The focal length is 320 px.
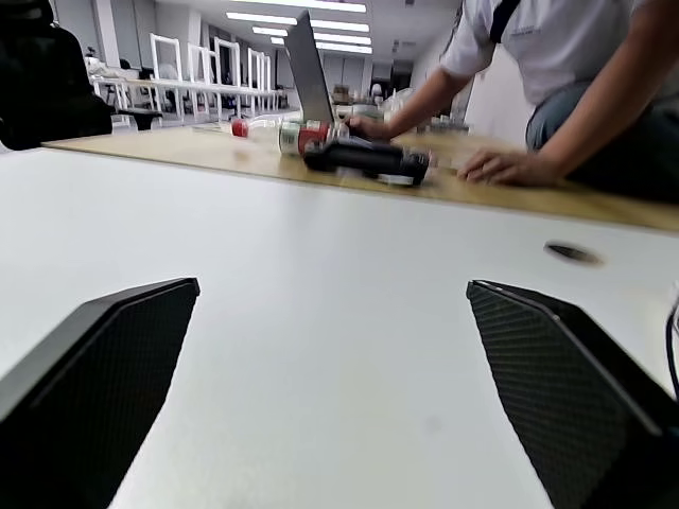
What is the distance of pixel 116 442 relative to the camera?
0.064 m

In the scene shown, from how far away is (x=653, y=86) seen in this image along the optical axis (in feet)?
1.576

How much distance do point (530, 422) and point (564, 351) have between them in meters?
0.020

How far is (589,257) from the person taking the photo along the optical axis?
0.299 meters

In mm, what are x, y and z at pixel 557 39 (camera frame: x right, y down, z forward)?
(441, -473, 649)

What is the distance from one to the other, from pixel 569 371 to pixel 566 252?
0.982ft

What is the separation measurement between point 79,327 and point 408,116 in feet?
3.245

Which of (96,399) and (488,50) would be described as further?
(488,50)

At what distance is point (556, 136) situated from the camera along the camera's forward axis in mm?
568

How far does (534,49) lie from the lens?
694 mm

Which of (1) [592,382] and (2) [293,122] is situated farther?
(2) [293,122]

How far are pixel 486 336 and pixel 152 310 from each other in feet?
0.289

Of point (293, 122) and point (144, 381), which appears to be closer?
point (144, 381)

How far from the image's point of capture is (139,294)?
7.4 centimetres

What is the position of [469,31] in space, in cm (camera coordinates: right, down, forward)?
(30.8, -57.8, 77.0)

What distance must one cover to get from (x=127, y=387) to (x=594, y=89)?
727 mm

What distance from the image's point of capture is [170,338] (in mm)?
84

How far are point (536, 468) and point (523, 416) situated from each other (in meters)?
0.010

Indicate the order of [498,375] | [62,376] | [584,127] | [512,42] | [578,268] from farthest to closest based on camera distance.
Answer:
[512,42], [584,127], [578,268], [498,375], [62,376]

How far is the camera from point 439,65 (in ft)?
2.792

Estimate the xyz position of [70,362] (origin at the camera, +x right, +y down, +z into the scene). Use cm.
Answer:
(-4.6, 1.6, 5.5)

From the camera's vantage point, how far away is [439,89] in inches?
33.89

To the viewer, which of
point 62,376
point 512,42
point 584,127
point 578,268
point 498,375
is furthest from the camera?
point 512,42
